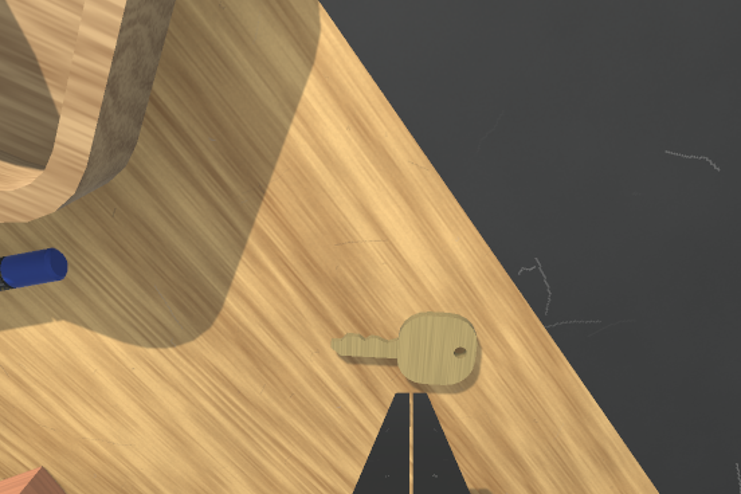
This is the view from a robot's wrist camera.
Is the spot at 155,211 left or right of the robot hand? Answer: I'm going with left.
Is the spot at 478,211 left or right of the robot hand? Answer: I'm going with right.
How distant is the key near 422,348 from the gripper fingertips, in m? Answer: 0.030 m.
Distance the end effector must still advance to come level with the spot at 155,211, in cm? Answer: About 3.2 cm, forward only.
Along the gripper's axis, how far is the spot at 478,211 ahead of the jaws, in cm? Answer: Approx. 3.1 cm.
